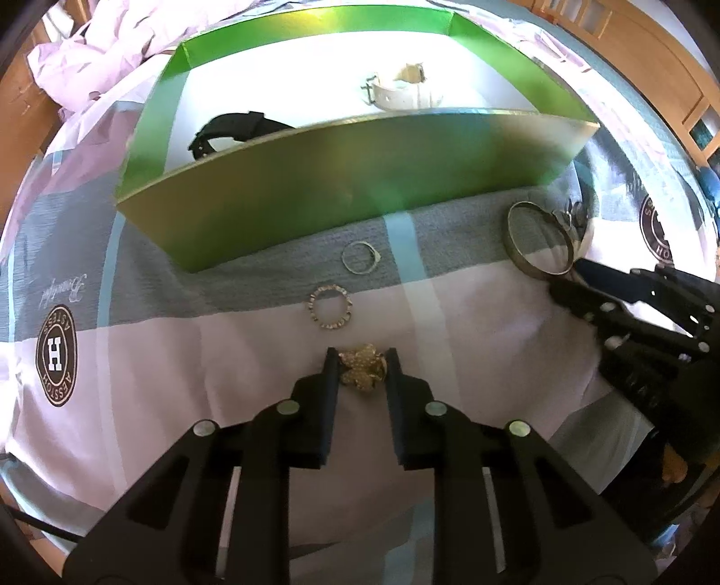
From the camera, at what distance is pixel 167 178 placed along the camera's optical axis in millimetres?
74

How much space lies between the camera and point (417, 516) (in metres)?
0.10

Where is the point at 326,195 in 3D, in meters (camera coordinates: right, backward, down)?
(-0.015, -0.119, -0.041)

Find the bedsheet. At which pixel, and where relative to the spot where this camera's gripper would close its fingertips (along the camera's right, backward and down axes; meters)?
(149, 383), offset (-0.118, 0.015, 0.019)

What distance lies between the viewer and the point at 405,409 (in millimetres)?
78

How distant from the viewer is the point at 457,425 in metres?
0.07

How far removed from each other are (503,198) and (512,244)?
3.7 centimetres

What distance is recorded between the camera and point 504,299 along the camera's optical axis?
14.2 centimetres

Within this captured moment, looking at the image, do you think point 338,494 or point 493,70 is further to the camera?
point 493,70

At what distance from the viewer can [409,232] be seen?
15.1cm

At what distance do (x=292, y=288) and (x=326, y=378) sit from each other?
5.9 cm

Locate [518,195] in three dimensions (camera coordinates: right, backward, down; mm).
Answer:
(113, -166, -65)

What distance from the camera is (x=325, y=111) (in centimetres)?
18.4

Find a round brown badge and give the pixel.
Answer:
(55, 357)

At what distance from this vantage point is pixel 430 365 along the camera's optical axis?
5.08 inches

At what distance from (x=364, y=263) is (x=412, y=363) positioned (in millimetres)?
57

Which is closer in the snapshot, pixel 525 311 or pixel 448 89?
pixel 525 311

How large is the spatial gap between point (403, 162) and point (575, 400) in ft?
0.56

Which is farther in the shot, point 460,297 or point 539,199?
point 539,199
